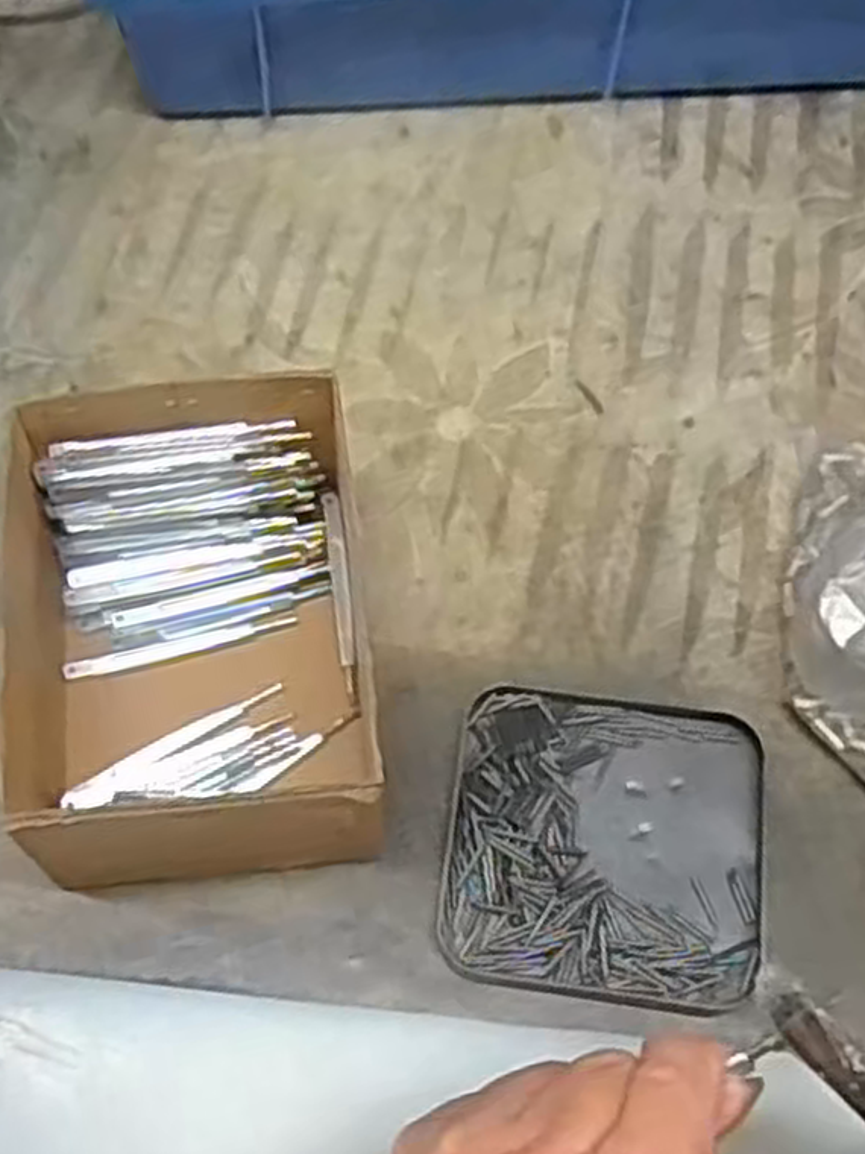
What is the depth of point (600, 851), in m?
0.380
